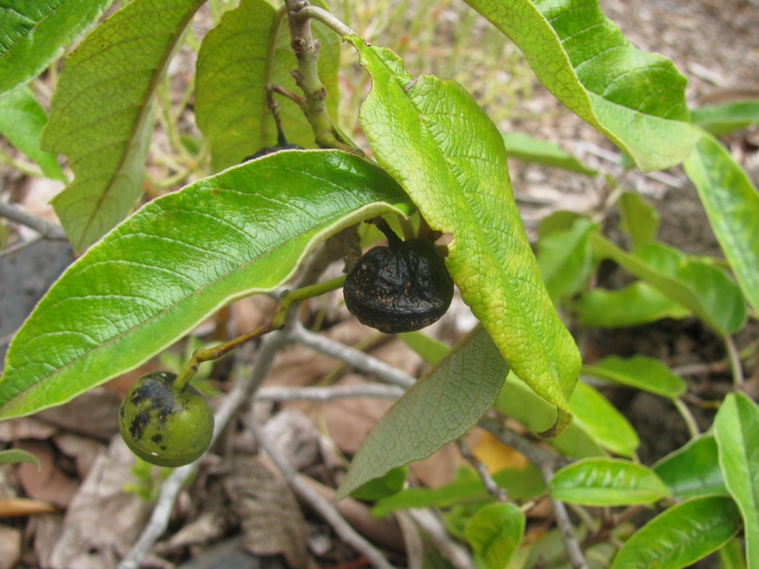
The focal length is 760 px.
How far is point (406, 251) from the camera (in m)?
0.149
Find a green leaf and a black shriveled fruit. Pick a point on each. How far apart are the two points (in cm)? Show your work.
Green leaf: pixel (473, 215), depth: about 14.1 cm
Black shriveled fruit: pixel (399, 285), depth: about 14.5 cm
Difference across the image: about 1.9 cm
Depth difference = 14.5 - 14.1 = 0.4 cm
Distance = sqrt(difference across the image^2 + depth difference^2) = sqrt(1.9^2 + 0.4^2) = 1.9 cm
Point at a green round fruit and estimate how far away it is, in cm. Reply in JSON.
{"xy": [165, 421], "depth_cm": 15.7}
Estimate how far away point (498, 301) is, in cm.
13.3
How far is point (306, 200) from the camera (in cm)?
13.7
